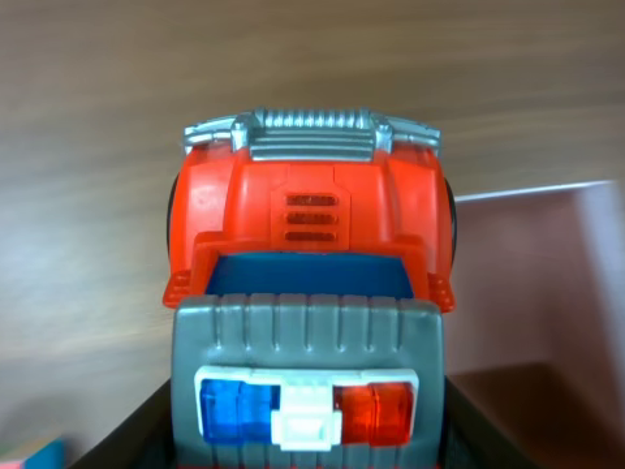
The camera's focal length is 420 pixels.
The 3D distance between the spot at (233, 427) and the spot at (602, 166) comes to 15.9 inches.
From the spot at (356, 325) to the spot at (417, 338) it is 0.4 inches.
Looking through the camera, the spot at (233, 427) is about 2.5 inches away.
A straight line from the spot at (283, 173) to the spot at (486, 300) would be 11.9 inches long.
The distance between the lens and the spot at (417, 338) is 2.6 inches.
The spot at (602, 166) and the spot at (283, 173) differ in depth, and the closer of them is the spot at (283, 173).
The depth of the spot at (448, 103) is 14.0 inches.
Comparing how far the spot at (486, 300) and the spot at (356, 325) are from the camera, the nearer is the spot at (356, 325).
